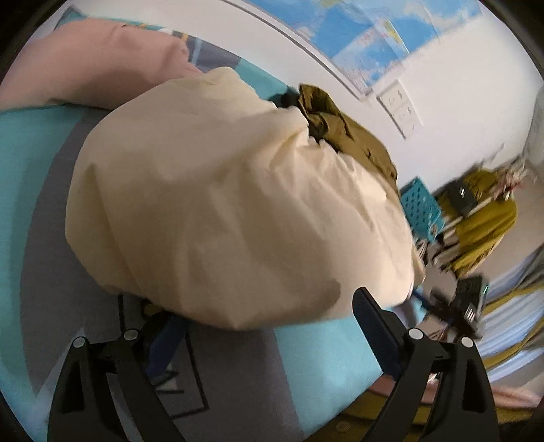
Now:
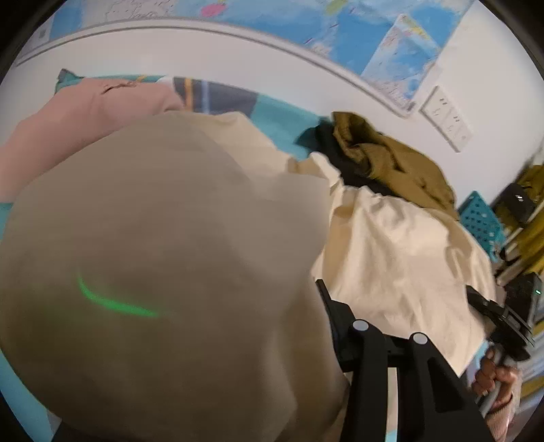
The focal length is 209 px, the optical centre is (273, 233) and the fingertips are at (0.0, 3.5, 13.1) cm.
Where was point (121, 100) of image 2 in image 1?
[140, 37]
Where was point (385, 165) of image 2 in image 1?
[338, 130]
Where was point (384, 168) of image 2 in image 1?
[337, 132]
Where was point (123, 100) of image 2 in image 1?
[142, 37]
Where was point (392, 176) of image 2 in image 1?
[344, 139]
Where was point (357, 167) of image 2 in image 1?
[315, 129]
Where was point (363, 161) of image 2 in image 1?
[321, 125]
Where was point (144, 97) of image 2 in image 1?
[156, 38]
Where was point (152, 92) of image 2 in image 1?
[161, 37]
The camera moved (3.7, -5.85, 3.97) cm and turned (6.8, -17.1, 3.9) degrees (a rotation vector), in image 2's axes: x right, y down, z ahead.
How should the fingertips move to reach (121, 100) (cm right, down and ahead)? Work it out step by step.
Same point in image 1: (140, 37)
Lens distortion: too large to triangulate
Depth ~ 14.4 cm
Right of the camera ~ -16.2 cm
Down from the camera ~ -14.1 cm
From the fingertips = (right, down, depth) - fingertips = (-16.2, -14.1, 14.4) - (0.0, 3.5, 13.1) = (-16.2, -17.6, 1.3) cm
Between the fingers? no
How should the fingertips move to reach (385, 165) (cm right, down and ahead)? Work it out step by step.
Same point in image 1: (338, 130)
Lens distortion: too large to triangulate
Depth ~ 27.4 cm
Right of the camera ~ 17.0 cm
Down from the camera ~ -10.3 cm
From the fingertips = (right, down, depth) - fingertips = (17.0, -10.3, 27.4) - (0.0, 3.5, 13.1) = (17.0, -13.8, 14.3) cm
Between the fingers? no
